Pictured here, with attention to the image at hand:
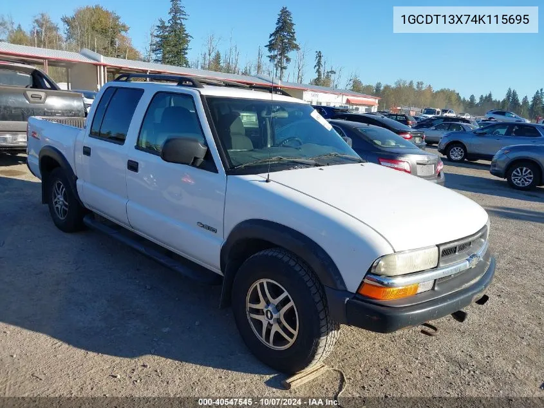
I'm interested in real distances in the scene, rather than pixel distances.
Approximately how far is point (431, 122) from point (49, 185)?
22.4 meters

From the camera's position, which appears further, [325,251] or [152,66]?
[152,66]

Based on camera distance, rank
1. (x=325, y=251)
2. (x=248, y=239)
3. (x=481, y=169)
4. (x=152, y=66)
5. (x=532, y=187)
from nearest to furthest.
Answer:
(x=325, y=251) < (x=248, y=239) < (x=532, y=187) < (x=481, y=169) < (x=152, y=66)

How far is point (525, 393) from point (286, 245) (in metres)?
1.95

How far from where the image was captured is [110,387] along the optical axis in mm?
2826

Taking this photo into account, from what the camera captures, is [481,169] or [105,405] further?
[481,169]

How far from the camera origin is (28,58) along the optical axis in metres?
27.9

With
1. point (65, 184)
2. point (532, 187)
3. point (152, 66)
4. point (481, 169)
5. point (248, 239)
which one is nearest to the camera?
point (248, 239)

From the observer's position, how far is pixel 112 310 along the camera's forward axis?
376 centimetres

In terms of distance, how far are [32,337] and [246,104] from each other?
2548 mm

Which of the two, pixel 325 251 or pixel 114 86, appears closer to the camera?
pixel 325 251

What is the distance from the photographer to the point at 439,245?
275 cm

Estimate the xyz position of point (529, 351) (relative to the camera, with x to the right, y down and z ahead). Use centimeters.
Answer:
(207, 118, 351)

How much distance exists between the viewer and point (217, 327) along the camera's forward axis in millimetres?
3623

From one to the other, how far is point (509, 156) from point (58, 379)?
12025mm

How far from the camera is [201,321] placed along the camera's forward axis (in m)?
3.70

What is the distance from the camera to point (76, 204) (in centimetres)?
522

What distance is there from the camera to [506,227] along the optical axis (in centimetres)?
734

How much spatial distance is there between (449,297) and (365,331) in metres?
1.06

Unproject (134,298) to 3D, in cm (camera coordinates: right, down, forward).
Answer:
(-126, 86, 402)

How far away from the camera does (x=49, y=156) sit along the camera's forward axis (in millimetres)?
5465

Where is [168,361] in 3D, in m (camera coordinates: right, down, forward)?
(-0.74, 1.12, 3.13)

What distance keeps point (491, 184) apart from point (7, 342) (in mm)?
12268
